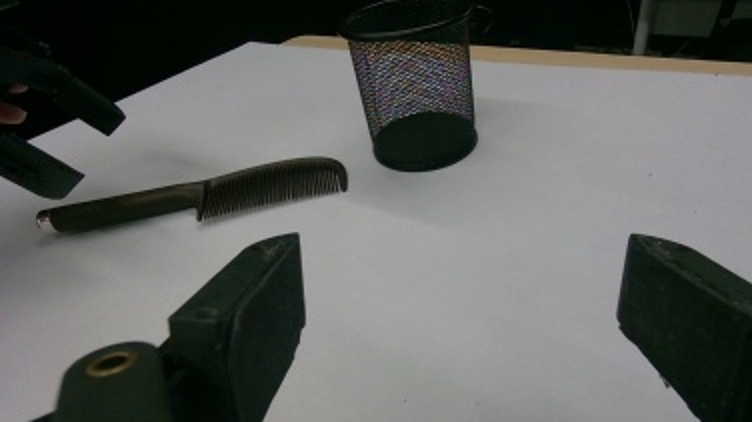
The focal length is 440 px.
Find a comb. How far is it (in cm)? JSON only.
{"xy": [201, 197], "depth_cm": 31.5}
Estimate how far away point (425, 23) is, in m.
0.304
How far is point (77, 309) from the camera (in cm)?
25.7
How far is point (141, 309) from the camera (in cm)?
25.0
